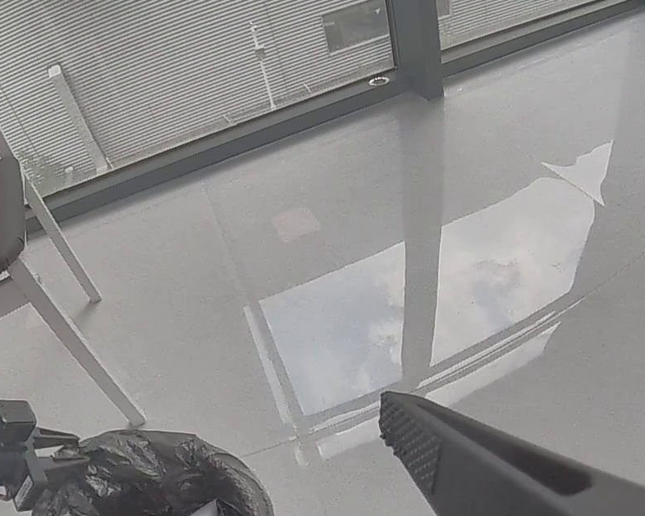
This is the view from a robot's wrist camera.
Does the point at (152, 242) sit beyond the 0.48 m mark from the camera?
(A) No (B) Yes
B
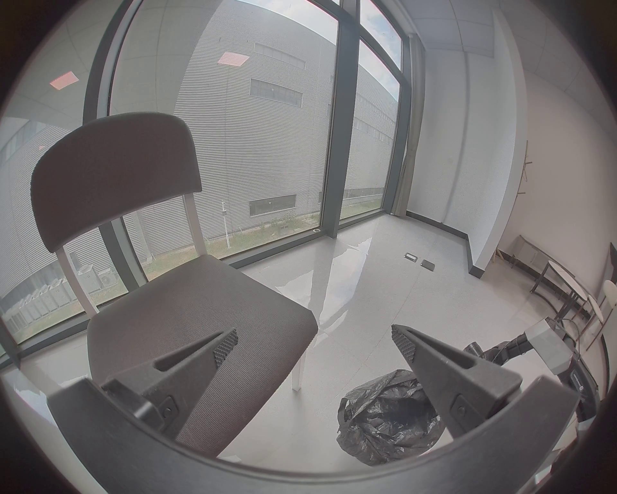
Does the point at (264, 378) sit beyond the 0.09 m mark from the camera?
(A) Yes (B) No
A
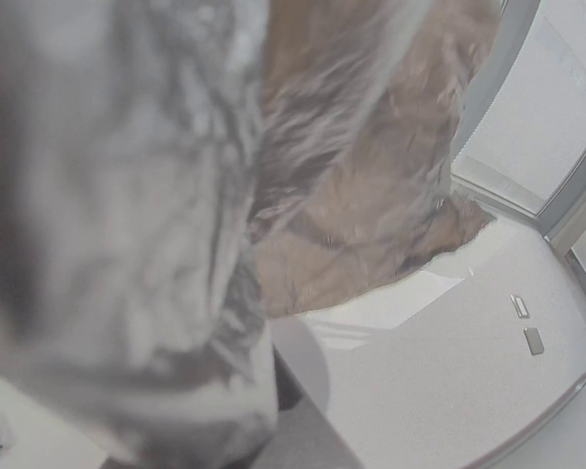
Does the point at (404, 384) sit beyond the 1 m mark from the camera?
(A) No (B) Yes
A
